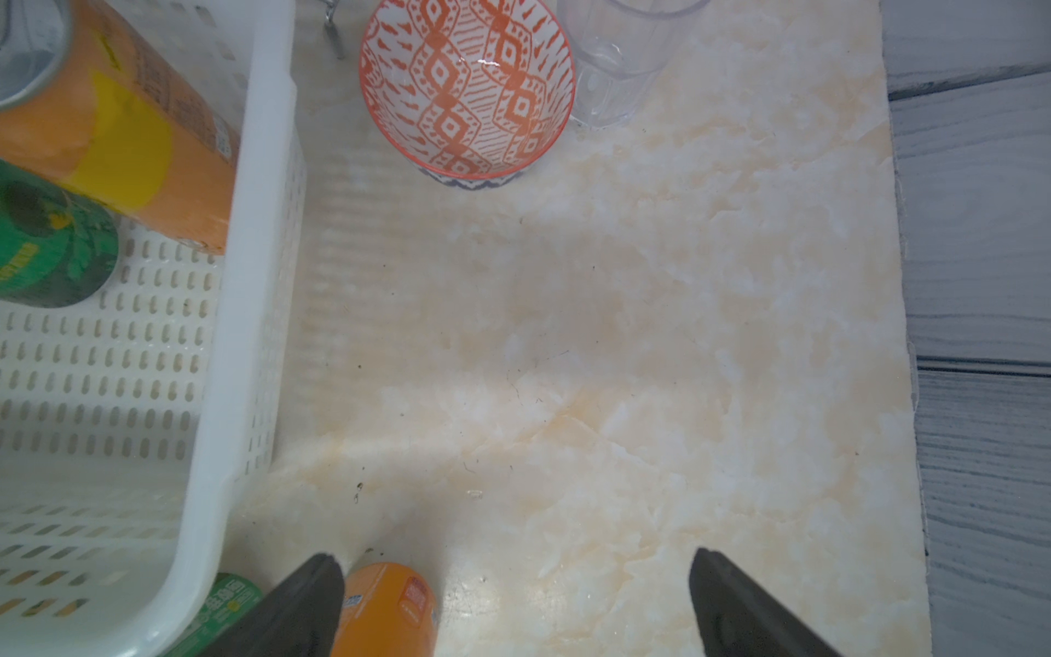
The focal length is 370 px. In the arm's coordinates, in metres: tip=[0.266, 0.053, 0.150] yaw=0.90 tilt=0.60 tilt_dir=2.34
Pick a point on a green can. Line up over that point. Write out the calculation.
Green can: pixel (235, 594)
Spot straight below the gripper: (501, 460)
Offset right in the image: about -0.141 m
Offset up in the image: about -0.060 m
Image right, in the arm's axes = (cos(yaw), sin(yaw)) = (cos(0.90), sin(0.90)) = (0.622, 0.783)
Image up, in the arm's axes = (-sin(yaw), cos(yaw)) = (-0.783, 0.622)
Move = offset right * image right + offset up * image up = -0.141 * (0.622, 0.783) + (-0.060) * (-0.783, 0.622) = (-0.041, -0.148) m
Target = tip + move = (0.266, 0.053) + (-0.041, -0.148) = (0.225, -0.095) m
Length of the move = sqrt((-0.041)^2 + (-0.148)^2) = 0.154 m
Lined up to begin with (within 0.02 m)? 0.154 >= 0.02, so no
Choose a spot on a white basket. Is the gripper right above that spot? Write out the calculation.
White basket: pixel (140, 377)
Spot straight below the gripper: (501, 460)
Offset right in the image: about -0.212 m
Offset up in the image: about 0.047 m
Image right, in the arm's axes = (cos(yaw), sin(yaw)) = (cos(0.90), sin(0.90)) = (0.622, 0.783)
Image up, in the arm's axes = (-sin(yaw), cos(yaw)) = (-0.783, 0.622)
Move = offset right * image right + offset up * image up = -0.212 * (0.622, 0.783) + 0.047 * (-0.783, 0.622) = (-0.169, -0.137) m
Target = tip + move = (0.266, 0.053) + (-0.169, -0.137) = (0.097, -0.084) m
Length of the move = sqrt((-0.169)^2 + (-0.137)^2) = 0.218 m
Lined up (within 0.02 m)? 0.218 >= 0.02, so no
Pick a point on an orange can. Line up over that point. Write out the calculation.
Orange can: pixel (388, 619)
Spot straight below the gripper: (501, 460)
Offset right in the image: about -0.054 m
Offset up in the image: about -0.059 m
Image right, in the arm's axes = (cos(yaw), sin(yaw)) = (cos(0.90), sin(0.90)) = (0.622, 0.783)
Image up, in the arm's axes = (-sin(yaw), cos(yaw)) = (-0.783, 0.622)
Move = offset right * image right + offset up * image up = -0.054 * (0.622, 0.783) + (-0.059) * (-0.783, 0.622) = (0.013, -0.079) m
Target = tip + move = (0.266, 0.053) + (0.013, -0.079) = (0.279, -0.026) m
Length of the move = sqrt(0.013^2 + (-0.079)^2) = 0.080 m
Lined up to begin with (within 0.02 m)? 0.080 >= 0.02, so no
